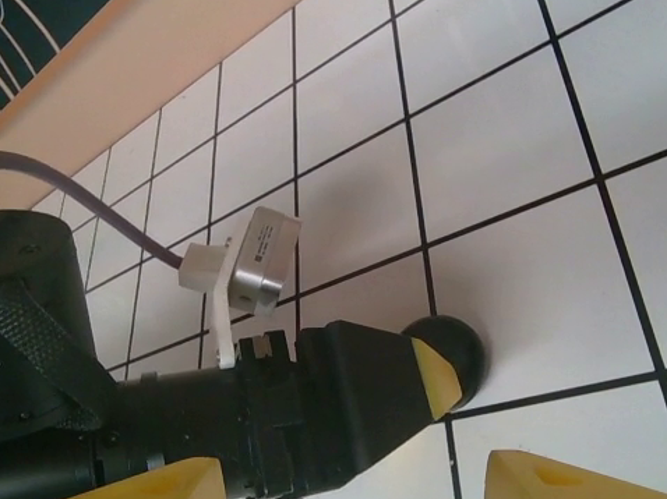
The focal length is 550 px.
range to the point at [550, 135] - 0.30 meters.
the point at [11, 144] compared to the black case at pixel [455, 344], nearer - The black case at pixel [455, 344].
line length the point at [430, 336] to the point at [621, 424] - 0.09 meters.
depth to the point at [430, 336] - 0.27 meters.
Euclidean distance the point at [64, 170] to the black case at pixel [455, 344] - 0.63 meters.
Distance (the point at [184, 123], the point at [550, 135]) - 0.39 meters.
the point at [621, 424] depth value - 0.22 meters.
